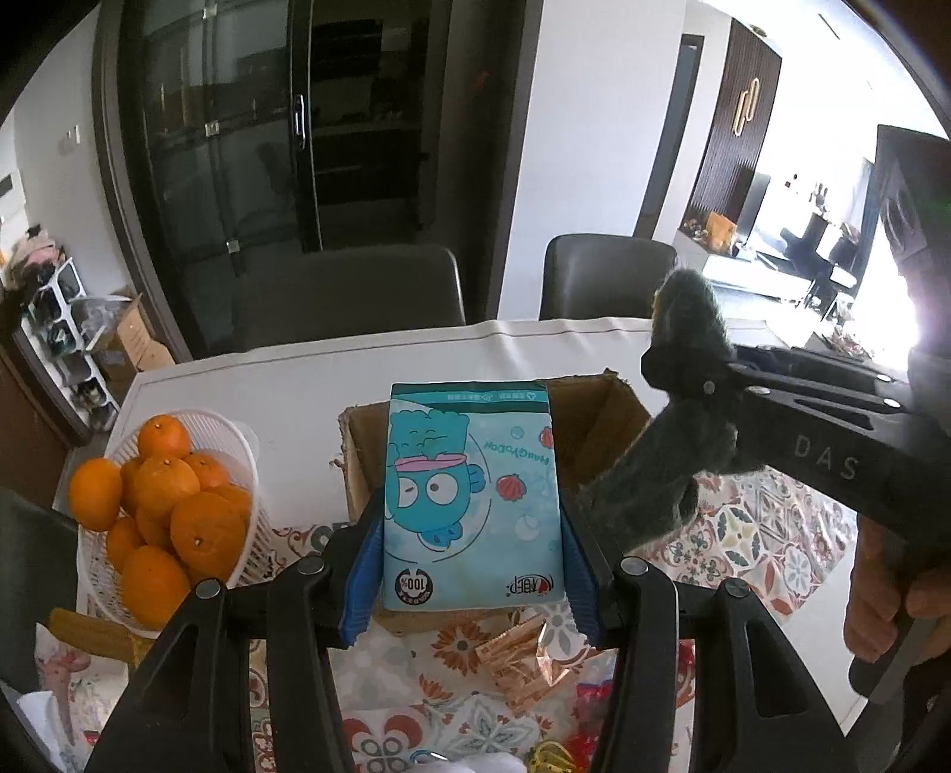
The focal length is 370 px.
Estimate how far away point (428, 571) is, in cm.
9.1
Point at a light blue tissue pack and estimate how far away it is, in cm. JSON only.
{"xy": [474, 516], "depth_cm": 9.7}
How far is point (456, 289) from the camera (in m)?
0.541
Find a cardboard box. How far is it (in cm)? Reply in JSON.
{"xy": [599, 414], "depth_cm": 33.0}
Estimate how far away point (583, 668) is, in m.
0.263
